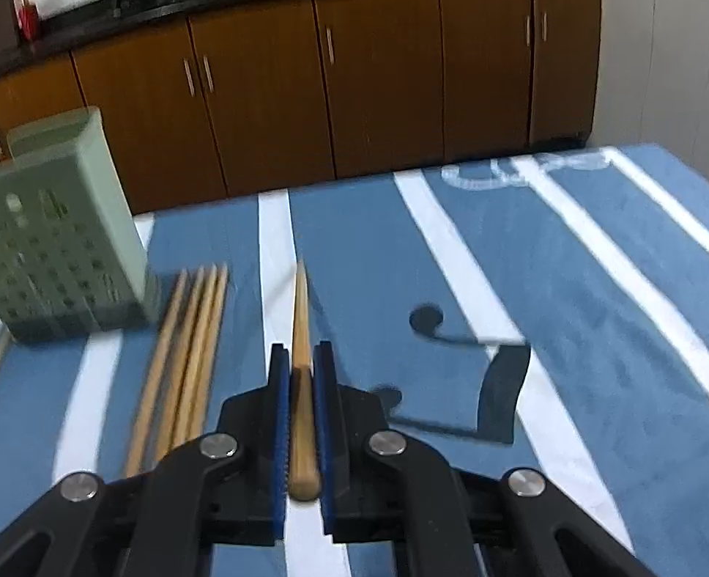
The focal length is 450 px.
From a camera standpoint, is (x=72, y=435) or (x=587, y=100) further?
(x=587, y=100)

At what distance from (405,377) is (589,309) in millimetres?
141

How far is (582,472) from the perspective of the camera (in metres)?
0.198

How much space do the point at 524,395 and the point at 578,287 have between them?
11.0 cm

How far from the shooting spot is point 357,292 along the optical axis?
0.313 meters

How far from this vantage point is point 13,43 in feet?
4.041

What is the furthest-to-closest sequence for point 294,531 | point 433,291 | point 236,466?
point 433,291 → point 294,531 → point 236,466

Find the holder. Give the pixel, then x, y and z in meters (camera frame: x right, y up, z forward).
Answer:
(47,246), at (-0.191, 0.023, 0.233)

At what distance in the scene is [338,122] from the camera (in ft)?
4.636

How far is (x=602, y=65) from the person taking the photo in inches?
58.71

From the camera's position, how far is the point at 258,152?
4.610ft

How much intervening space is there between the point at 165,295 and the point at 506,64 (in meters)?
1.528

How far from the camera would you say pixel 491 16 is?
1.286m

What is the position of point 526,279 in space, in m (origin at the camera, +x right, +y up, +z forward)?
(0.126, 0.004, 0.312)

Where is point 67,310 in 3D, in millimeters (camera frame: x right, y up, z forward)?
(-200, -20, 271)

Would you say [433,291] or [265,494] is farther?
[433,291]

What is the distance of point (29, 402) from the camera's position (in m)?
0.240

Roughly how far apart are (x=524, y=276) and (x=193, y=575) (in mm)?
307
